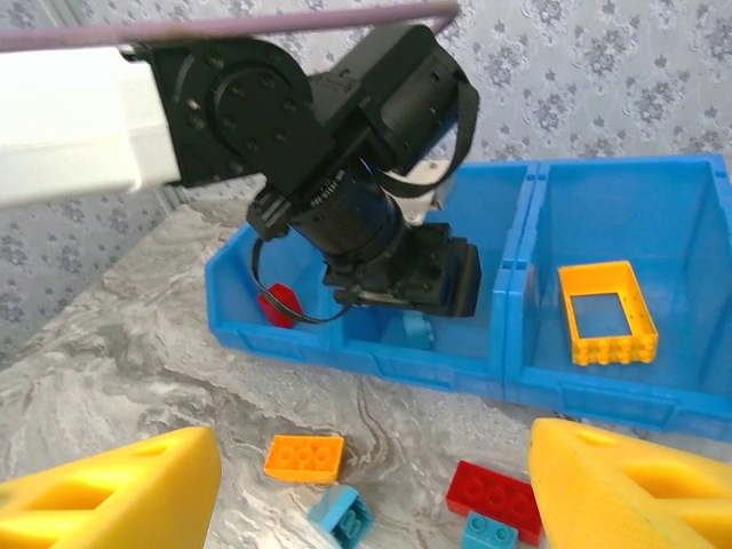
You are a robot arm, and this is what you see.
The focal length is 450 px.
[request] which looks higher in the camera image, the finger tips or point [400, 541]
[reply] the finger tips
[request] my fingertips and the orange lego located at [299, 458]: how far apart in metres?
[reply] 0.303 metres
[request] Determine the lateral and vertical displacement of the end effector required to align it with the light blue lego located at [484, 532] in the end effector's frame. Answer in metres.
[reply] right by 0.074 metres, down by 0.199 metres
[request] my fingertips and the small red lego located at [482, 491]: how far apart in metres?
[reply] 0.259 metres
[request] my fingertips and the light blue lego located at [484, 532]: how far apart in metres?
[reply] 0.243 metres
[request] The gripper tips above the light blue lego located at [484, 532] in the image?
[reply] yes
